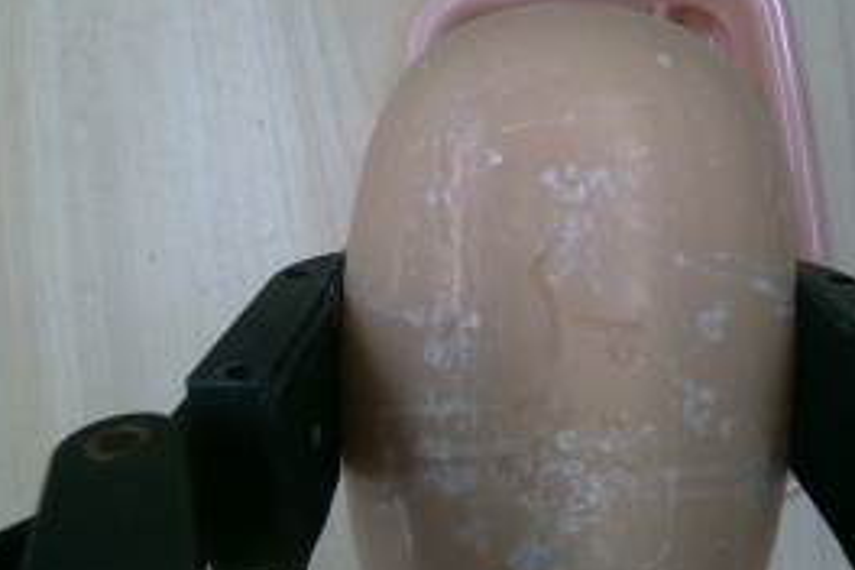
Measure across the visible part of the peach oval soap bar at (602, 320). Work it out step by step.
Real size ≈ 5.2 cm
Edges: (344, 320), (791, 320)
Apparent size = 791 - 344 = 447 px
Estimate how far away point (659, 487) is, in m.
0.072
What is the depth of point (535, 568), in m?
0.072
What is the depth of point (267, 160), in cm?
18.7
